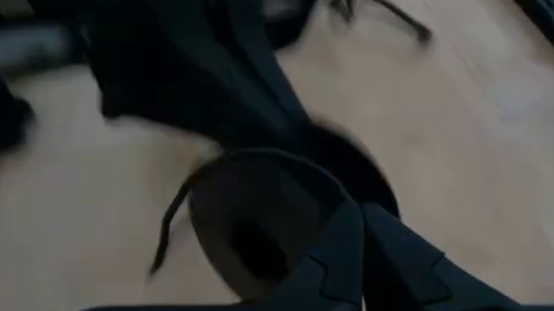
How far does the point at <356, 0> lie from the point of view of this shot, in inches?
I'd say 15.9 inches.

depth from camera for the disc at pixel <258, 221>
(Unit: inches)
5.5 inches, roughly.

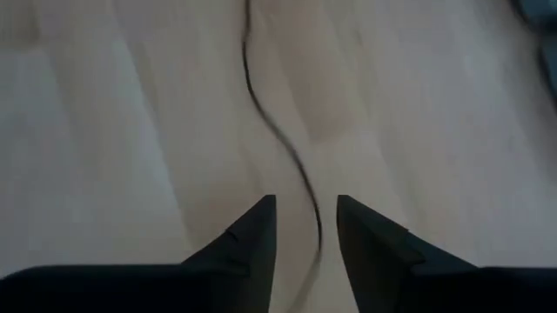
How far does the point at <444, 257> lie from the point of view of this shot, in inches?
I'd say 2.4 inches.

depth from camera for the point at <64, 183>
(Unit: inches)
5.9 inches, roughly.

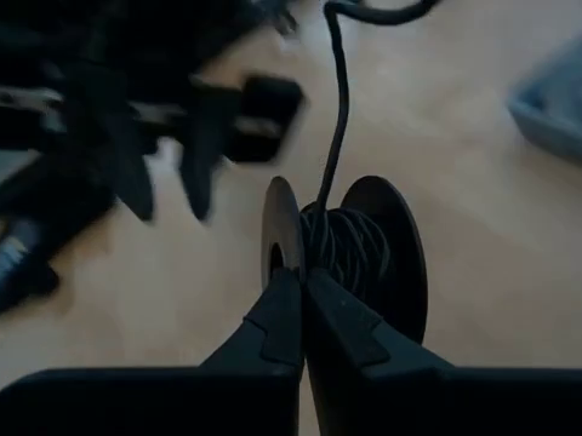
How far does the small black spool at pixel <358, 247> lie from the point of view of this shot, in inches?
I'd say 5.3 inches.

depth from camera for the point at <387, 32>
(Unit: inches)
14.8 inches, roughly.

